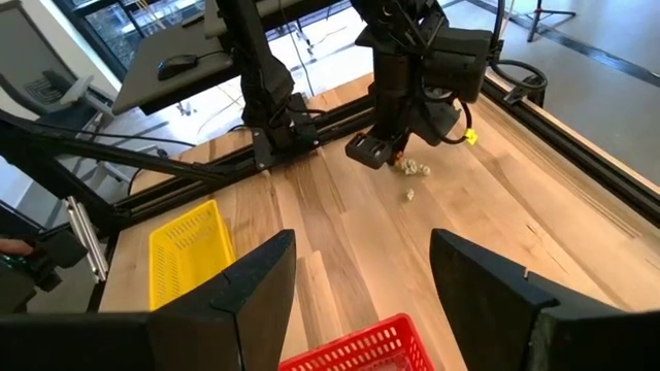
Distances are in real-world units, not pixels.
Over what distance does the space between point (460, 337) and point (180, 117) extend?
3020mm

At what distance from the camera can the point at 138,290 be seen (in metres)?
0.514

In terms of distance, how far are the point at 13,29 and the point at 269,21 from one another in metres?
1.897

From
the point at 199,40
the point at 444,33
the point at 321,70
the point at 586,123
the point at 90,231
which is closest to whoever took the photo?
the point at 444,33

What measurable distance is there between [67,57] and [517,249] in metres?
2.623

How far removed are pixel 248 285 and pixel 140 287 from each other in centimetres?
55.2

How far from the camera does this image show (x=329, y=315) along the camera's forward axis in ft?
1.306

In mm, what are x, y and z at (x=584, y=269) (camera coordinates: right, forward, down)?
(264, 351, 90)

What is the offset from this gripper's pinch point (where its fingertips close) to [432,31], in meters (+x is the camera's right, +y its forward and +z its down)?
(0.093, 0.247, -0.184)

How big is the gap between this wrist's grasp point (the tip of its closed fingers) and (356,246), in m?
0.351

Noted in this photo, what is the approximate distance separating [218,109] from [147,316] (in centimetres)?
283.9

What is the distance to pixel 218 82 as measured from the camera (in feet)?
3.026

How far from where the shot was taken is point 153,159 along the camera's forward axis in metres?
0.563

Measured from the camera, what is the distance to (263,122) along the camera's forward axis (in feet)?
1.870

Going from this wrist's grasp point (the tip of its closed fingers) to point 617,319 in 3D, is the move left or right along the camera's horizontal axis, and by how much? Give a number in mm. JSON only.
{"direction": "right", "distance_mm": 26}

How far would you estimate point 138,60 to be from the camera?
3.649 feet

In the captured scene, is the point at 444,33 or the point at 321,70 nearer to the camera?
the point at 444,33

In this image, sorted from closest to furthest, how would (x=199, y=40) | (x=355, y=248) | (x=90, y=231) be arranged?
(x=355, y=248) → (x=90, y=231) → (x=199, y=40)

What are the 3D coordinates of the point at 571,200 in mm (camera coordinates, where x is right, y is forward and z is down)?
(291, 408, 19)

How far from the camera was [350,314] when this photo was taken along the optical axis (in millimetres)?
392

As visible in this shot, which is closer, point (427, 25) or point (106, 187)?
point (427, 25)

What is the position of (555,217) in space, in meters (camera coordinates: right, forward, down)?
(0.264, 0.399, 0.040)

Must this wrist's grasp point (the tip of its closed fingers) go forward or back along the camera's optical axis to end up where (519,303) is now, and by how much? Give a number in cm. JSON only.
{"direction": "back", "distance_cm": 4.7}

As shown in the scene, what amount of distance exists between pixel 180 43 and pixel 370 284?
1061 millimetres

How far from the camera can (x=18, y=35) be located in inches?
71.76

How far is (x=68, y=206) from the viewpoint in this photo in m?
0.555

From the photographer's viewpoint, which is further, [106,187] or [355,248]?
[106,187]
